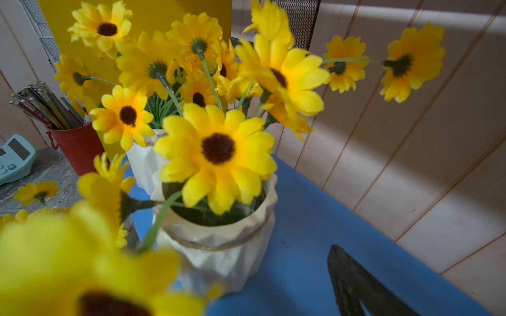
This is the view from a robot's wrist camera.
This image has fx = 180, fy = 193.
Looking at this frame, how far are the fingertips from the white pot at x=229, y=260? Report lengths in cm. 1.4
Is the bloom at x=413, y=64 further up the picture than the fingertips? yes
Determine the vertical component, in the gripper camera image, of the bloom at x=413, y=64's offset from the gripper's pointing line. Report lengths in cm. up by 8.7
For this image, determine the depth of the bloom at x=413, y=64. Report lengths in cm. 10.6
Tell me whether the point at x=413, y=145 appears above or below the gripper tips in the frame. above
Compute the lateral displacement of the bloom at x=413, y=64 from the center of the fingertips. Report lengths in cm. right by 10.2
